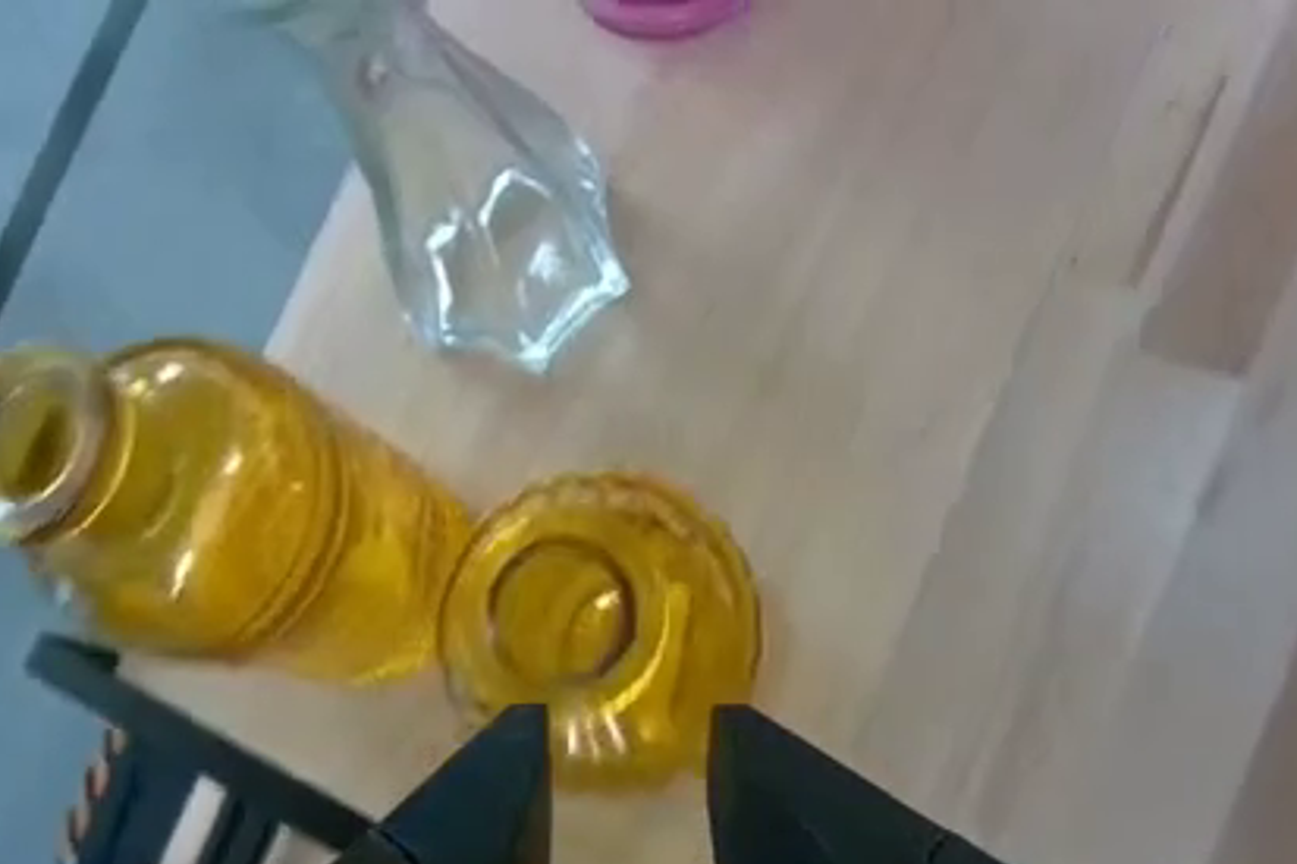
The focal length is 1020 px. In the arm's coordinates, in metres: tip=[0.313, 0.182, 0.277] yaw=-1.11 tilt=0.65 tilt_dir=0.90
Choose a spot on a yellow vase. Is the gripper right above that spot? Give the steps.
Yellow vase: pixel (246, 538)
Spot straight below the gripper: (824, 795)
Error right in the picture ≈ -0.084 m
Error up in the picture ≈ 0.043 m
Picture right, in the arm's axes = (cos(yaw), sin(yaw)) = (cos(-1.11), sin(-1.11)) = (0.445, -0.896)
Picture up, in the arm's axes = (-sin(yaw), cos(yaw)) = (0.896, 0.445)
Move = error right · picture right + error up · picture up = -0.084 · (0.445, -0.896) + 0.043 · (0.896, 0.445) = (0.001, 0.094) m
New position = tip + move = (0.313, 0.182) + (0.001, 0.094) = (0.314, 0.276) m
Length of the move = √(0.001² + 0.094²) = 0.094 m
Lined up (within 0.02 m)? 0.094 ≥ 0.02, so no
